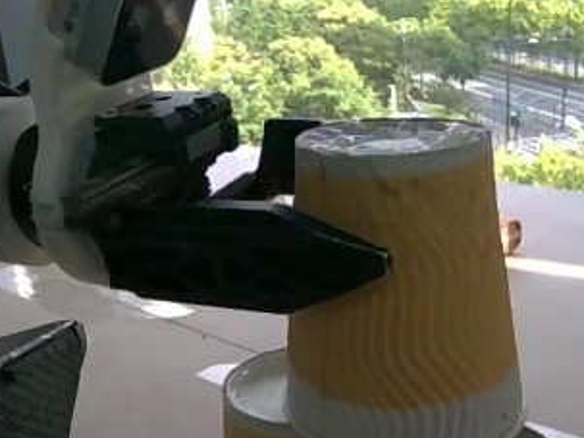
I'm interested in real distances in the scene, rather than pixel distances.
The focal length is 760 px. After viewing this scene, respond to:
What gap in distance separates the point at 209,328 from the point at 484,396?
1.007ft

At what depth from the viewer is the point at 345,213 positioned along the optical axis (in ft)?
0.643

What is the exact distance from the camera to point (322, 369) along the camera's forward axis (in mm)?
208

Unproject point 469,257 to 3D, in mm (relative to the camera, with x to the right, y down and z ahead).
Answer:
(45, 10, 198)

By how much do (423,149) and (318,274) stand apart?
0.134 feet

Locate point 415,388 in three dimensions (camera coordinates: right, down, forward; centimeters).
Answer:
(3.2, 4.4, 19.9)

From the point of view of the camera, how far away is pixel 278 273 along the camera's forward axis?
8.05 inches

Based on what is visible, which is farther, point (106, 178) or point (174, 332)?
point (174, 332)

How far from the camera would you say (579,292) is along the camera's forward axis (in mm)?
497

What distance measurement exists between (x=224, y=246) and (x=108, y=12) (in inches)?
2.81

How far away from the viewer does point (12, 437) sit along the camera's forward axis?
0.077 metres

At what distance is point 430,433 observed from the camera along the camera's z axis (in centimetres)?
20.0

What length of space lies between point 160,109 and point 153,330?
0.922 feet

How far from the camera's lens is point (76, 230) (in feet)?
0.747

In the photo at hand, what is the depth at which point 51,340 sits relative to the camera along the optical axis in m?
0.091

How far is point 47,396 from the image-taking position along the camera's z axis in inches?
3.41

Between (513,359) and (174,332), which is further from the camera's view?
(174,332)

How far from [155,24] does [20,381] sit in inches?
6.57

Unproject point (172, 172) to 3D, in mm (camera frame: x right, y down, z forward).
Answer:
(-36, -14, 234)

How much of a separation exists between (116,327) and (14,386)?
44.1 centimetres
